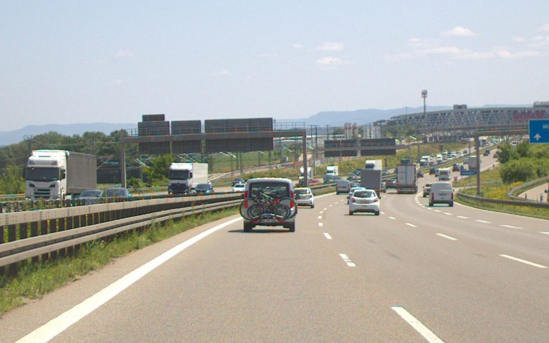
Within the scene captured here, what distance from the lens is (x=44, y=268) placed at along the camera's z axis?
94.3 ft

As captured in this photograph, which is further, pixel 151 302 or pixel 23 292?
pixel 23 292

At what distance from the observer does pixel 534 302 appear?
23.4 meters

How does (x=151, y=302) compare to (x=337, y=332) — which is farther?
(x=151, y=302)

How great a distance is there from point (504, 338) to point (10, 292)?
8.76m

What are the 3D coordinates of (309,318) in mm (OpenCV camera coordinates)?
(401, 1674, 19988)

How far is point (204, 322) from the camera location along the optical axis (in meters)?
19.5

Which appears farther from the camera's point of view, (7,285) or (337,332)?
(7,285)

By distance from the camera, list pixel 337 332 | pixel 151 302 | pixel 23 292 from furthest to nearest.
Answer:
pixel 23 292 → pixel 151 302 → pixel 337 332

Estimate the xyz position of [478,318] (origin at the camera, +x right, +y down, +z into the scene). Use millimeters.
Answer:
(2353, 1690, 20164)

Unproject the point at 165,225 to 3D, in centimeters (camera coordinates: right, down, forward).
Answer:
(-298, 147, 4784)

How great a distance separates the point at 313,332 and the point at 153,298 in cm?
567

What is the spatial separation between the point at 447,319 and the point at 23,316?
4.91 m

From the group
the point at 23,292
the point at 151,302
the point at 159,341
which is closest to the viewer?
the point at 159,341

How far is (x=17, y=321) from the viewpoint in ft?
63.1

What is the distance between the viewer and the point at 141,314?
809 inches

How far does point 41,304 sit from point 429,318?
5373 mm

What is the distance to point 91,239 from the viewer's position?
1311 inches

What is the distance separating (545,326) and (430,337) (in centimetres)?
197

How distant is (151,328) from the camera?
18751 mm

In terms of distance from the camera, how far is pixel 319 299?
2357 cm

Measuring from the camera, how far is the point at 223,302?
22933mm

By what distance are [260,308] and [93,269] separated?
8.91 metres
